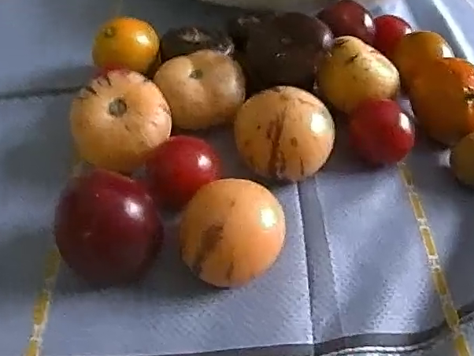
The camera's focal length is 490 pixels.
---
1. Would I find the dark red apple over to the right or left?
left
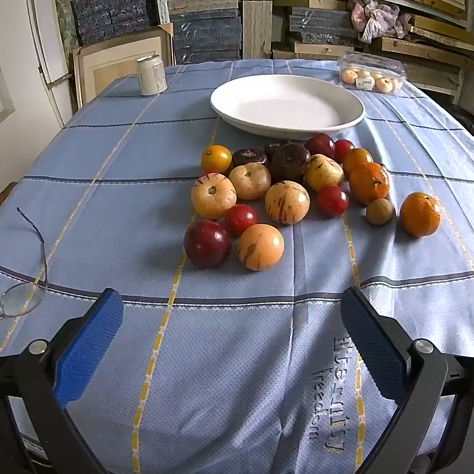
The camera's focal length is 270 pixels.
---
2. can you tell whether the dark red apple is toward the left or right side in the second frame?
right
